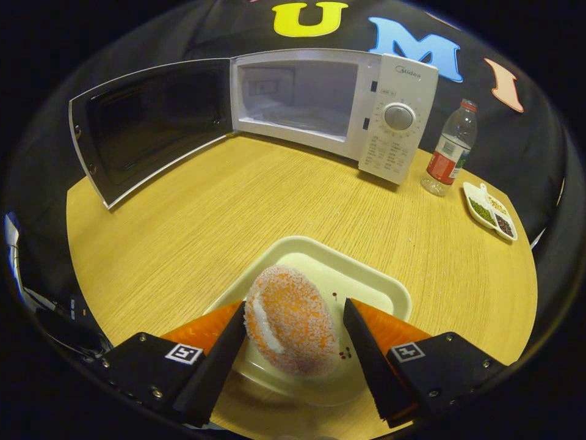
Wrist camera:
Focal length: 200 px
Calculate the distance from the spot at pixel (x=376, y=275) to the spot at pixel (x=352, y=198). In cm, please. 14.7 cm
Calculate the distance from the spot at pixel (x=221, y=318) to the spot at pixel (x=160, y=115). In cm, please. 40.0 cm
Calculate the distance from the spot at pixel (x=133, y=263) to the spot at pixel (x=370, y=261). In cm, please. 28.2 cm
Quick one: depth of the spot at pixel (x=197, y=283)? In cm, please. 17.1 cm
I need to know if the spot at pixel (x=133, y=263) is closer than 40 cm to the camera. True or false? True
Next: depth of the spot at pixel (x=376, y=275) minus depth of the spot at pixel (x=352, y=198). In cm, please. -11.1 cm
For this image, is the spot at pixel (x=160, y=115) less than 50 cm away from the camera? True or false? True
